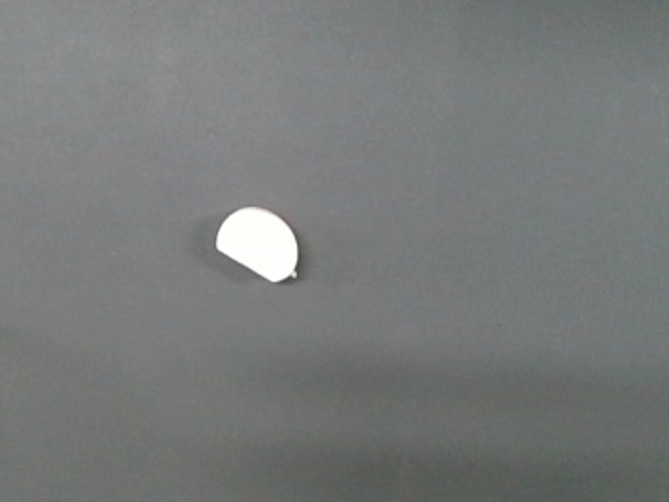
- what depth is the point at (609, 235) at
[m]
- 0.589 metres
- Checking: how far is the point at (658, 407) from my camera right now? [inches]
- 23.9 inches
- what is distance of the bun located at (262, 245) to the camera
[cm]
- 53.8 centimetres
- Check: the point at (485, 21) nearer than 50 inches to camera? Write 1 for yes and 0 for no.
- 1
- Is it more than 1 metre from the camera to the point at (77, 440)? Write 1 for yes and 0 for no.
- 0
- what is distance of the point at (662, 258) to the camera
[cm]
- 59.4 centimetres
